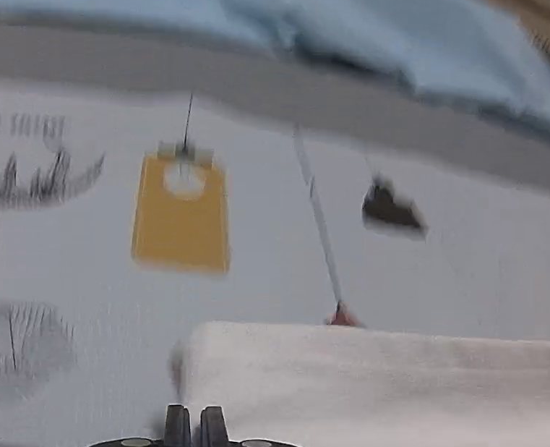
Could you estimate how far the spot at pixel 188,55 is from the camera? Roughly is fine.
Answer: 54 cm
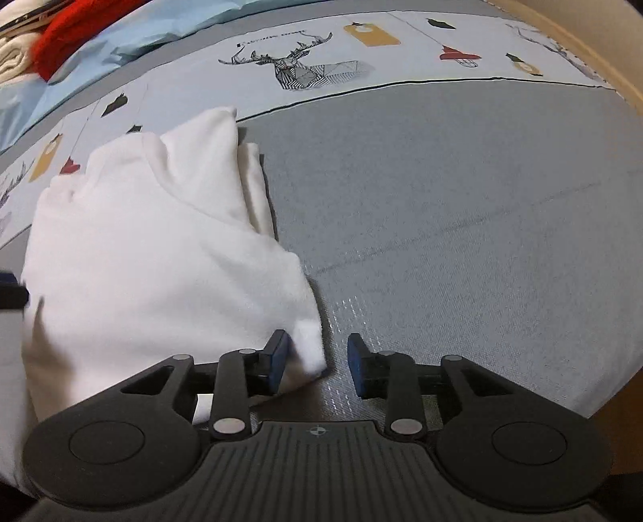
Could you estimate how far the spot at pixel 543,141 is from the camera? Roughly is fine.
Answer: 24 cm
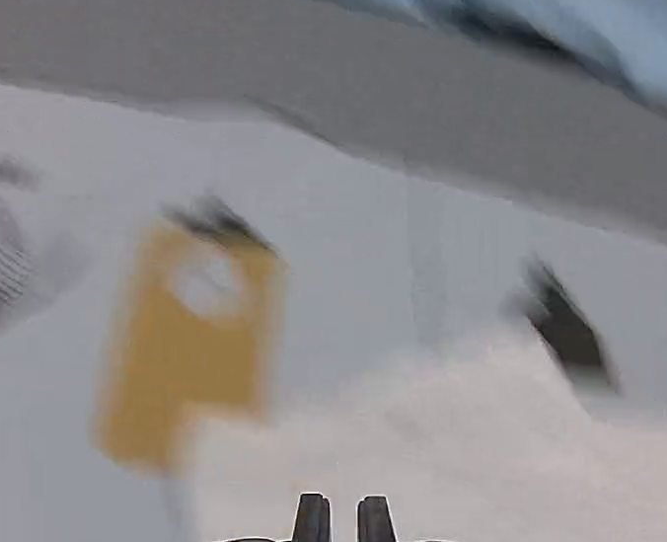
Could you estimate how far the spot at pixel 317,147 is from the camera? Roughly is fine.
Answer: 38 cm
